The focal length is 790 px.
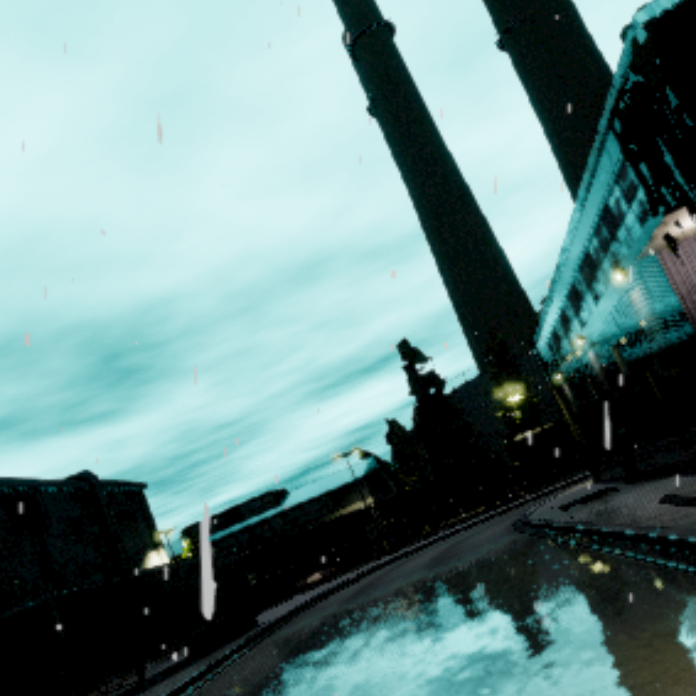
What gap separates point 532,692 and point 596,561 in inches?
307

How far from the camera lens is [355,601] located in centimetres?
2948

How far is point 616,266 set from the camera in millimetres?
22178

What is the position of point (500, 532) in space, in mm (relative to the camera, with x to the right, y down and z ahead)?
(6940, 8771, 36059)

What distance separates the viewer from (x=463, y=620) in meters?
14.0

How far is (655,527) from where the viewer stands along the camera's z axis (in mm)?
14104

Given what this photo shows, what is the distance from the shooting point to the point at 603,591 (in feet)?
38.0

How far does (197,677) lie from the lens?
21.6 m

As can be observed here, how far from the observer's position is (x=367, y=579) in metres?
41.8

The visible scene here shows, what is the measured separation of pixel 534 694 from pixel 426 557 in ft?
110

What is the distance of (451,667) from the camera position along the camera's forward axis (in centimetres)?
1032

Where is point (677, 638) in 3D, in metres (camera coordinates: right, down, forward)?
(3.20, 2.89, 7.62)

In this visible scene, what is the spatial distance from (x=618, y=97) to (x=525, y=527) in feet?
64.4

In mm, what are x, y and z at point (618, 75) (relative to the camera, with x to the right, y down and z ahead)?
(4923, -4871, 15614)

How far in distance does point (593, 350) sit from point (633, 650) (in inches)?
863

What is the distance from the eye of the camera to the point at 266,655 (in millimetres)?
22069
